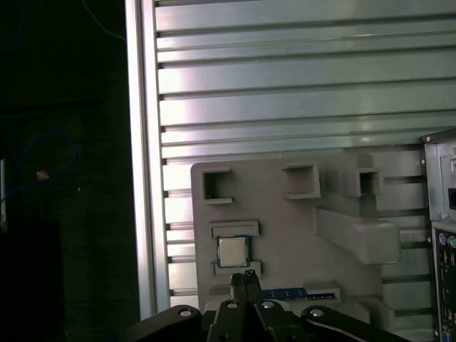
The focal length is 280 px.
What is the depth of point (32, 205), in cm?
120.4
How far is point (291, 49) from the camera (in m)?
0.347
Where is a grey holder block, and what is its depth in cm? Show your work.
Location: (371, 239)
Edge pixels: (353, 255), (360, 218)
Size in pixels = sqrt((360 - 353)**2 + (255 - 218)**2) = 38 px
Real size ~ 2.8 cm
Distance from the camera = focal length * real size / size in pixels = 280 * 2.8 / 38 = 20.6 cm
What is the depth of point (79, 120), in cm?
121.9
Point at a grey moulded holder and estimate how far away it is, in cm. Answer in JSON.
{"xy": [303, 176], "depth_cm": 33.2}
